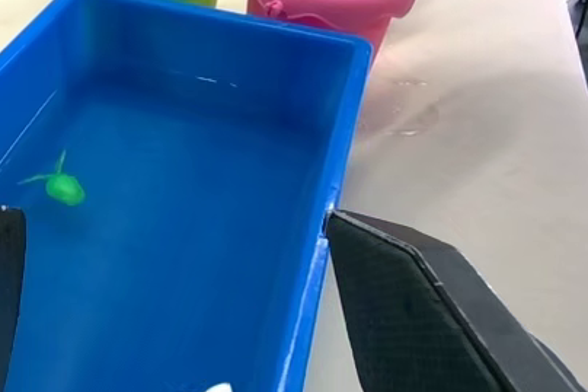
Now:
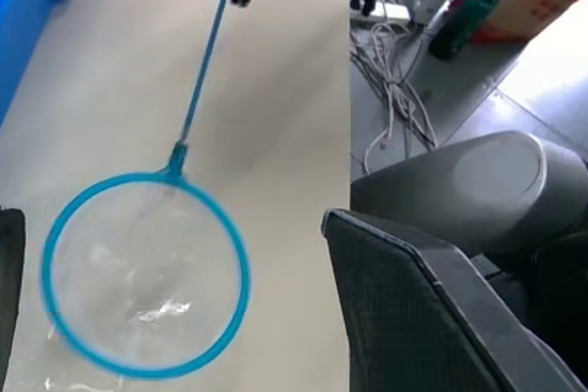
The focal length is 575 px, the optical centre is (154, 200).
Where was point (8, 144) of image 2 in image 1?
hidden
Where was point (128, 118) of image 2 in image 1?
hidden
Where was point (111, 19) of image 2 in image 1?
[371, 199]
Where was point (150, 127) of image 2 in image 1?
hidden
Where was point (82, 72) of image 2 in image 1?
hidden
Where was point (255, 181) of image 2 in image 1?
hidden
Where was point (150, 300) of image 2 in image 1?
out of view
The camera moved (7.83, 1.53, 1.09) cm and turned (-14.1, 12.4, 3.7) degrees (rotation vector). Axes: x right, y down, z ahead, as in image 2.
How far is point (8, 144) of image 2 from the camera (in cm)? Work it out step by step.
Same point in image 1: hidden, so can't triangulate
Estimated depth ≈ 28.2 cm
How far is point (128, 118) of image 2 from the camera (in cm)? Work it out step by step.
Same point in image 1: hidden, so can't triangulate
Estimated depth ≈ 30.2 cm
